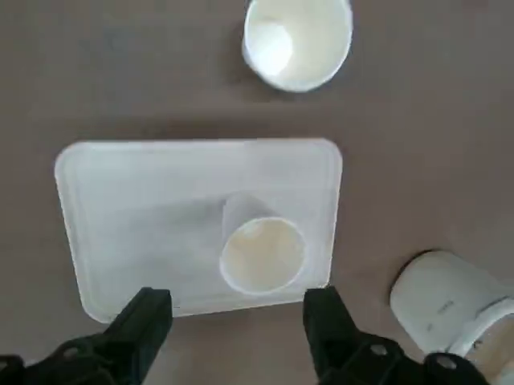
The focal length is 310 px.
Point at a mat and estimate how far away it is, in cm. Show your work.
Location: (144, 201)
Endpoints: (67, 233), (335, 229)
Size in the image = sqrt((335 - 67)^2 + (233 - 229)^2) = 268 px
True size ≈ 30.7 cm
Distance = focal length * true size / size in the image = 310 * 30.7 / 268 = 35.5 cm
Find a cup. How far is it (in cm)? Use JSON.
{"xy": [297, 41], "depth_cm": 30.2}
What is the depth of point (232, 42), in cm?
30.6
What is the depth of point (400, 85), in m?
0.355
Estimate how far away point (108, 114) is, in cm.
30.4
